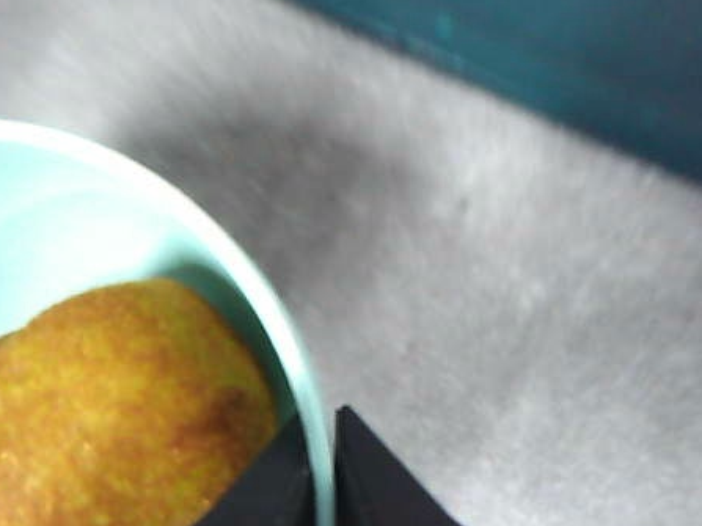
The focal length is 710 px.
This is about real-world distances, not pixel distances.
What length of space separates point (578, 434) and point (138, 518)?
9.9 centimetres

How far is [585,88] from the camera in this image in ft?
0.518

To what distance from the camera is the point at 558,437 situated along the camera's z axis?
0.163 meters

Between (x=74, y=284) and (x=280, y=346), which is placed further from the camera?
(x=74, y=284)

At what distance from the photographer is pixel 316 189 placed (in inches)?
6.78

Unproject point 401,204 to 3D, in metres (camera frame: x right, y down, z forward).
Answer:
(0.012, -0.014, 0.169)

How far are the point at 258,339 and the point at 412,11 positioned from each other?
83mm

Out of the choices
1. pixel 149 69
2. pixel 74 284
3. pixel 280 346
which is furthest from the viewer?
pixel 149 69

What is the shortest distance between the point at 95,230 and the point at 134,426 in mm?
46

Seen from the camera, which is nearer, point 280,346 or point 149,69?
point 280,346

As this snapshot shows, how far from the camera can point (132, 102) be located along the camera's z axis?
180mm

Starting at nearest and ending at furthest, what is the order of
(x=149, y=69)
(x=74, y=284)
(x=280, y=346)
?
(x=280, y=346) < (x=74, y=284) < (x=149, y=69)

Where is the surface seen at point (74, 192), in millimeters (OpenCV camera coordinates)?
(-53, -14, 134)

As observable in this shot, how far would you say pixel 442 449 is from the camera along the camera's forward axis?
16.7 centimetres

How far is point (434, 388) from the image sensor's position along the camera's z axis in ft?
0.550

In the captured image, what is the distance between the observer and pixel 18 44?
0.606 ft

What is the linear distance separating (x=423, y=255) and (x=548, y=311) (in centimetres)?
3.1

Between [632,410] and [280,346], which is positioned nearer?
[280,346]

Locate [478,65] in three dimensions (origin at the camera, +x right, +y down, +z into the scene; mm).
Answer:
(29, -45, 161)

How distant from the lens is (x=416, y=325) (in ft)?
0.552

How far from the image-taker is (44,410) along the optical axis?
0.113 meters

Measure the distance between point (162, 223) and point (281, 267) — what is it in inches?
1.68

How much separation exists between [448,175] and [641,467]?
0.078m
